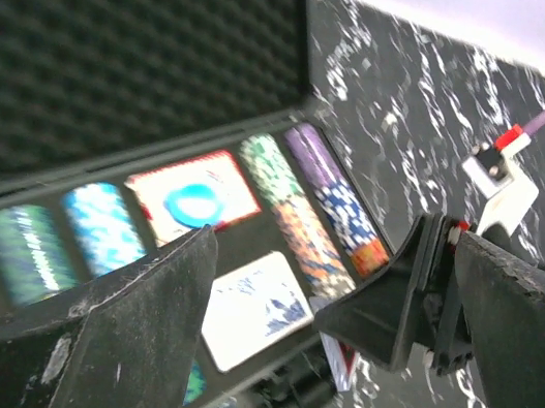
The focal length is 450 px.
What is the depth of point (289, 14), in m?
0.456
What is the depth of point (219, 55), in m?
0.424
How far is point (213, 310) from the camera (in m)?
0.352
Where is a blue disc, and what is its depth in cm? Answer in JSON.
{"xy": [193, 205], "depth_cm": 37.9}
